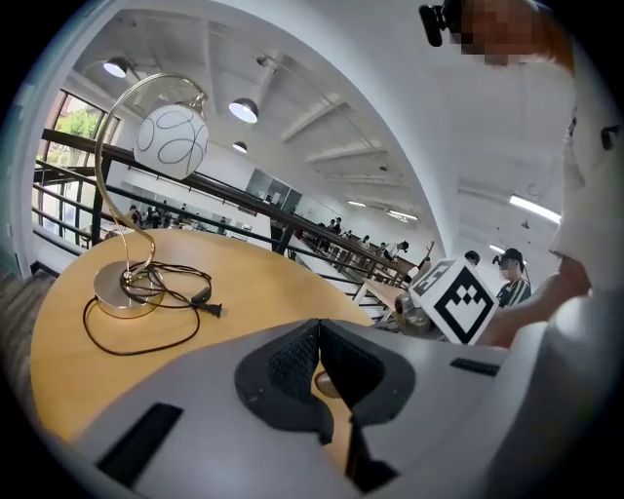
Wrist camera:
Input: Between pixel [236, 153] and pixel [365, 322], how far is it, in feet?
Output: 20.3 ft
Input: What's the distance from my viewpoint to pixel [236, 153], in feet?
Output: 14.6 ft
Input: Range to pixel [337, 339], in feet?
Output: 0.3 ft
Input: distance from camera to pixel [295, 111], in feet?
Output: 9.9 ft
